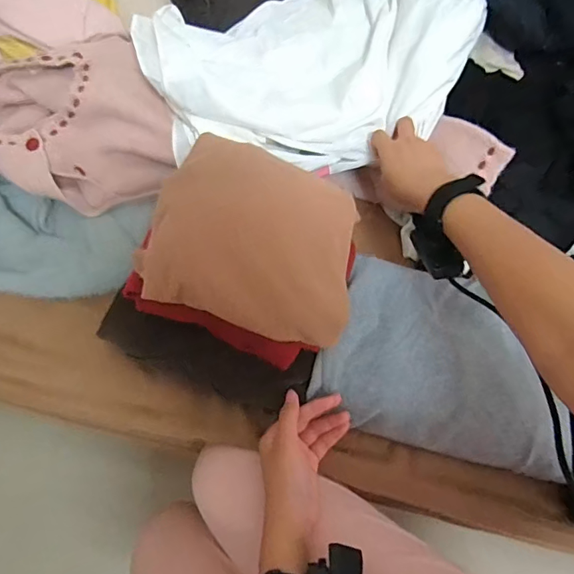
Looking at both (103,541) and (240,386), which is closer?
(240,386)

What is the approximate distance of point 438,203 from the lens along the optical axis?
0.475 meters

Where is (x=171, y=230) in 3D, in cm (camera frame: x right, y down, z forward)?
(-10.5, -5.1, 41.5)

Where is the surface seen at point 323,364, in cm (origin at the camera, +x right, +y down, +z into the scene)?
(3.9, 8.4, 51.3)

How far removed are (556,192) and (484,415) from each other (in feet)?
0.989

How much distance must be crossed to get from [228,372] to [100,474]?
2.842ft

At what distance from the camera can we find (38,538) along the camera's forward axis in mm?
1118

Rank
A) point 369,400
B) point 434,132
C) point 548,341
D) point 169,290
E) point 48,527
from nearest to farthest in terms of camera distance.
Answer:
point 548,341
point 169,290
point 369,400
point 434,132
point 48,527

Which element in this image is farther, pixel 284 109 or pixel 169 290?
pixel 284 109

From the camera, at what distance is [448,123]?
602 millimetres

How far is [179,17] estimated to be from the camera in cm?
66.5

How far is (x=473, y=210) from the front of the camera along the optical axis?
0.439 metres

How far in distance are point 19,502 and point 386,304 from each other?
1080mm

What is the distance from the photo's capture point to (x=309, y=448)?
51.2 cm

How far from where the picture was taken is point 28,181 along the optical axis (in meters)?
0.585

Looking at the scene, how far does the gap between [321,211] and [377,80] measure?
248mm

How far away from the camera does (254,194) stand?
0.438m

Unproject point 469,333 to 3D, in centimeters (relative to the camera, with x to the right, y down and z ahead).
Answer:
(20.3, 5.2, 53.0)

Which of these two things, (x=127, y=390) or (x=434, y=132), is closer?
(x=127, y=390)

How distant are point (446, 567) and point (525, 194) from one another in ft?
1.417

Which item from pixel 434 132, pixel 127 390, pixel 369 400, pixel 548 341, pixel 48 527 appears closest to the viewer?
pixel 548 341

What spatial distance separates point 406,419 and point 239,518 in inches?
8.35

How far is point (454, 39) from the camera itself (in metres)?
0.587
